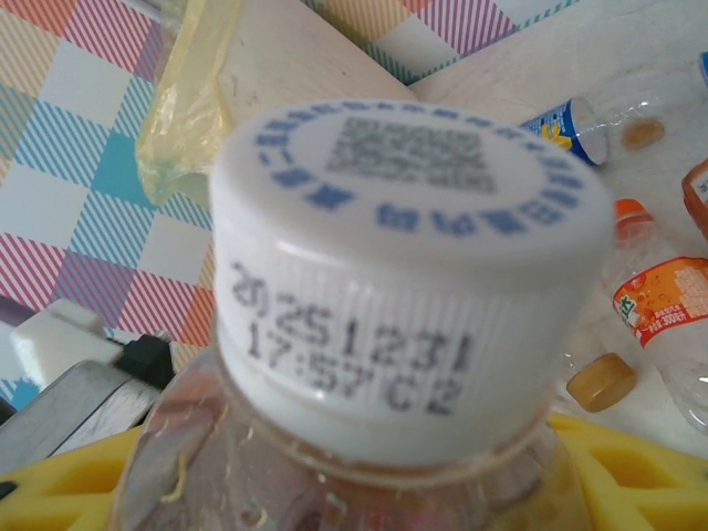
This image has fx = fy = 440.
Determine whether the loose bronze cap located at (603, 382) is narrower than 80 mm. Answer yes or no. yes
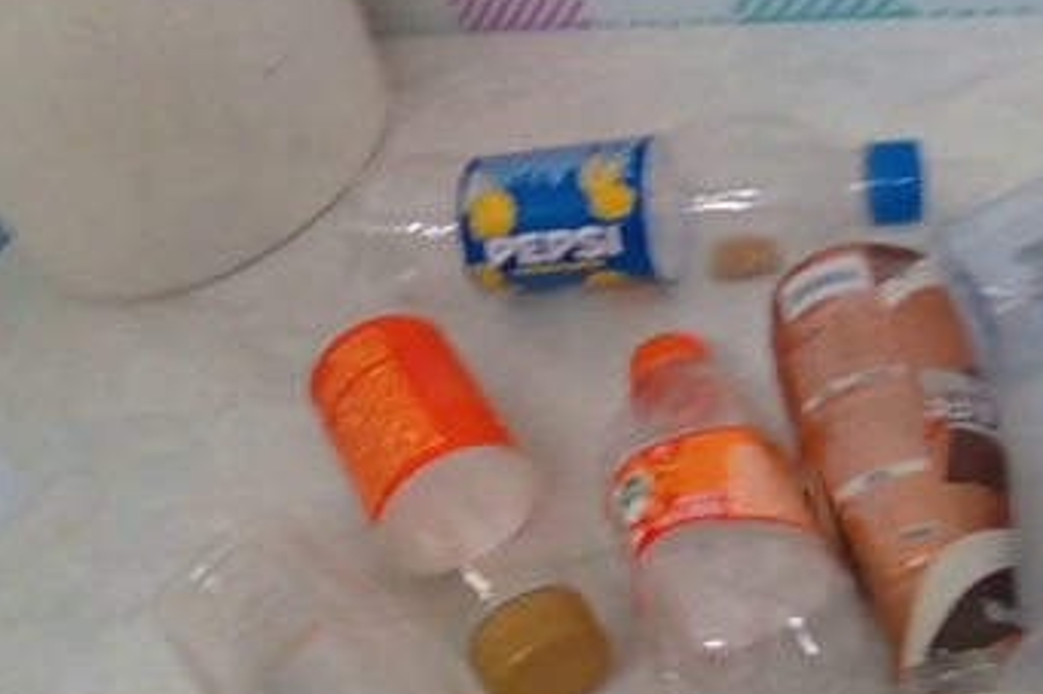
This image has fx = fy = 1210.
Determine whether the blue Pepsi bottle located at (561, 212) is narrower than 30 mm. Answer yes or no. no
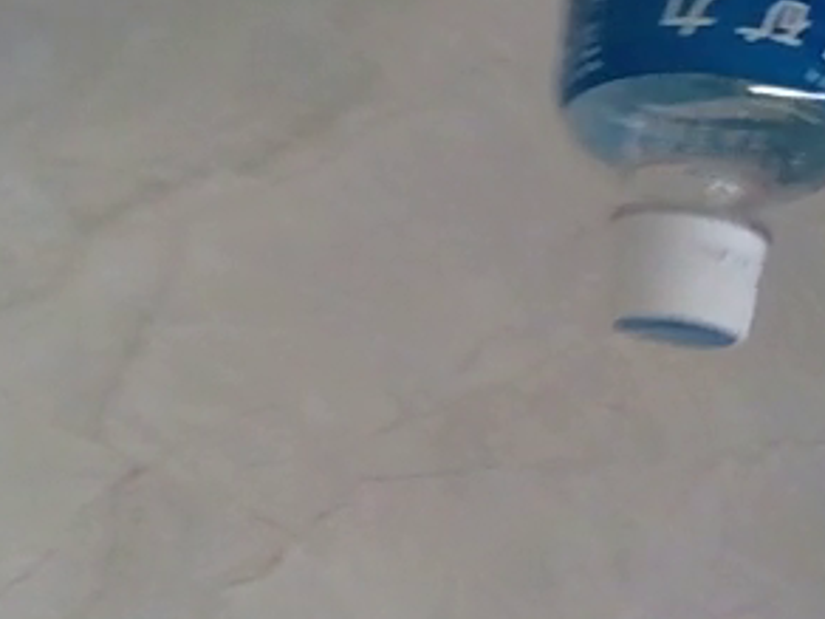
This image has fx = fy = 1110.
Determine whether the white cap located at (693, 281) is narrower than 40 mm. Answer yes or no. yes
